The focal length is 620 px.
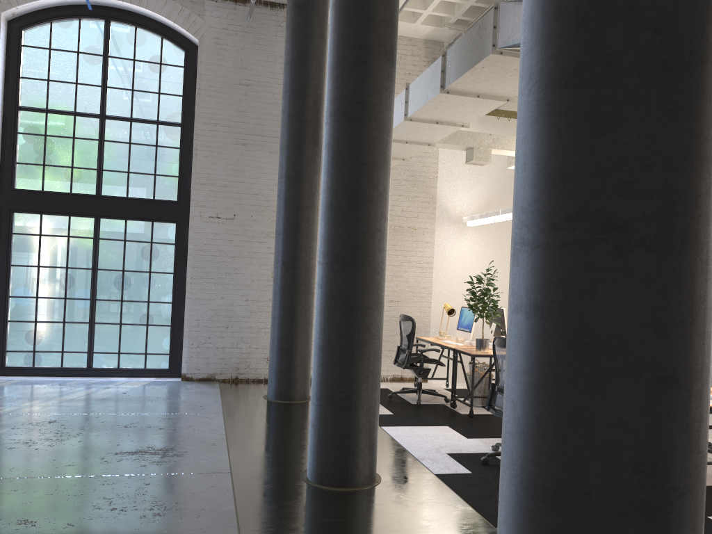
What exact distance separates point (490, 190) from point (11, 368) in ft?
24.0

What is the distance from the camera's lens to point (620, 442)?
1468 mm

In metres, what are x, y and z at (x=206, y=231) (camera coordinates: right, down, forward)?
(-2.09, -0.62, 8.60)

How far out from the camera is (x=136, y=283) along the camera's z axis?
8693mm

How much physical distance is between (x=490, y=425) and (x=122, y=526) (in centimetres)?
421

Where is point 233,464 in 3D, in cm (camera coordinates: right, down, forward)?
(-97, 149, 489)

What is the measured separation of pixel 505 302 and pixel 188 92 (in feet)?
18.7

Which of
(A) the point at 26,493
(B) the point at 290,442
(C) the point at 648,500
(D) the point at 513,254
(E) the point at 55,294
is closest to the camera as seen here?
(C) the point at 648,500

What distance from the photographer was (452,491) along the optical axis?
4505 millimetres

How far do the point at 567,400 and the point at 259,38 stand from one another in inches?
328

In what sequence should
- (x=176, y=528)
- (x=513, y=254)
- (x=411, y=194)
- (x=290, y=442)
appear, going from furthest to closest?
(x=411, y=194), (x=290, y=442), (x=176, y=528), (x=513, y=254)

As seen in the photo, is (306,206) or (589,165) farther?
(306,206)

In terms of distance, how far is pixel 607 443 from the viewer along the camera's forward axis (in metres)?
1.48

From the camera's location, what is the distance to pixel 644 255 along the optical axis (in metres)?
1.47

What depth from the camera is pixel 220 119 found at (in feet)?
28.3

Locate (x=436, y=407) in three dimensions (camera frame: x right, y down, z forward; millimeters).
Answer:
(980, 1602, 7523)

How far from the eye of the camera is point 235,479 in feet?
14.9

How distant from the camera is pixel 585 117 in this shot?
1.52 m

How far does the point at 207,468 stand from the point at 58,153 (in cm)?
568

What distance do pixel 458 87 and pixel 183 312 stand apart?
5.59 meters

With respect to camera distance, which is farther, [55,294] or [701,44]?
[55,294]

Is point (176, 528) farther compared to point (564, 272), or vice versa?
point (176, 528)

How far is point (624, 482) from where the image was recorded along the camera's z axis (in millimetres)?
1465
